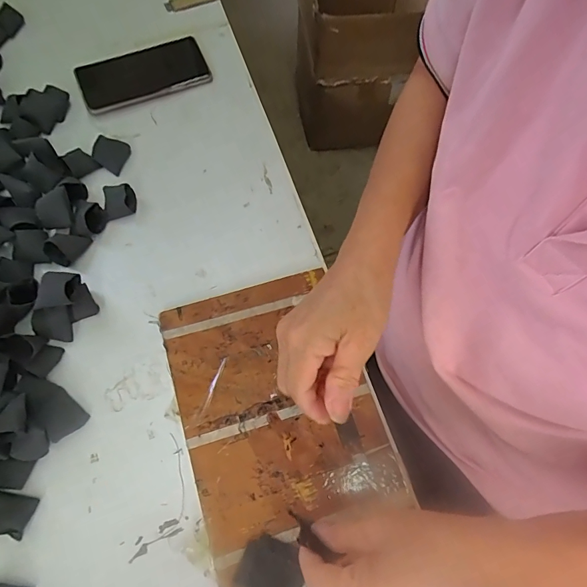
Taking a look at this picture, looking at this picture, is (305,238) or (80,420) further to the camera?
(305,238)

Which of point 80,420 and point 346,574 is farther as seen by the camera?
point 80,420

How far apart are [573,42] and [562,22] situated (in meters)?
0.01

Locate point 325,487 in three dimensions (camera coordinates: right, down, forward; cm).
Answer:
(2.8, 17.3, 33.4)

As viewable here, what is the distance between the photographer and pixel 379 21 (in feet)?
3.74

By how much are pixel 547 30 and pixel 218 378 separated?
0.33 metres

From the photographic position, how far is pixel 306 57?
122.7cm

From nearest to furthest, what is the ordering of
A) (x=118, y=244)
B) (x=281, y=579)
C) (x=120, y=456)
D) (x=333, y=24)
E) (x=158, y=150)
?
(x=281, y=579), (x=120, y=456), (x=118, y=244), (x=158, y=150), (x=333, y=24)

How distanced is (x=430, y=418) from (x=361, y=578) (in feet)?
0.56

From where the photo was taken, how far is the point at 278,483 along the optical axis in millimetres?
334

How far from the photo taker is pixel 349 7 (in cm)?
127.6

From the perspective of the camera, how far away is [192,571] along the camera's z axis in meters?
0.31

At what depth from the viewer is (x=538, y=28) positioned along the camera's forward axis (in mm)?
207

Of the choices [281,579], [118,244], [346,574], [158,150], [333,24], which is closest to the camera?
[346,574]

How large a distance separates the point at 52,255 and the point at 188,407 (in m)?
0.22

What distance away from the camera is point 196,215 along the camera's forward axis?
1.517 feet

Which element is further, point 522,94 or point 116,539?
point 116,539

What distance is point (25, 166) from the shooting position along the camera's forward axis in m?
0.46

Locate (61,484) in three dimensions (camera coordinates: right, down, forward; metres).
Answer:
(-0.214, 0.177, 0.339)

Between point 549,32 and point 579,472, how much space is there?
0.30m

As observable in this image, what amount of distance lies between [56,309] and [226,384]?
0.592ft

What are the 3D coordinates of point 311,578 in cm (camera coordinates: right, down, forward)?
(1.1, 17.8, 22.8)

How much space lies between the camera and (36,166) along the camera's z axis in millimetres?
450
